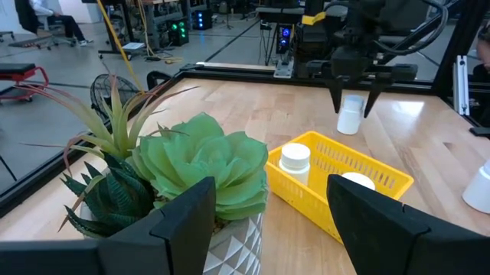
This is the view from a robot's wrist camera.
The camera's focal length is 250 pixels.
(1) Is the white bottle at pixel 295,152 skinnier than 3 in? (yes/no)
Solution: yes
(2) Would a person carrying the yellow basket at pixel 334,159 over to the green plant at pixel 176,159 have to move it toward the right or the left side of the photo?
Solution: left
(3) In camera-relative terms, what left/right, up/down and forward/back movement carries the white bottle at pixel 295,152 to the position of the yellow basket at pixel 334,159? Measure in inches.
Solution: right: 2.7 in; down: 0.5 in; forward: 2.2 in
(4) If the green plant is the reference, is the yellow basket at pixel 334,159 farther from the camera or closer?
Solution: farther
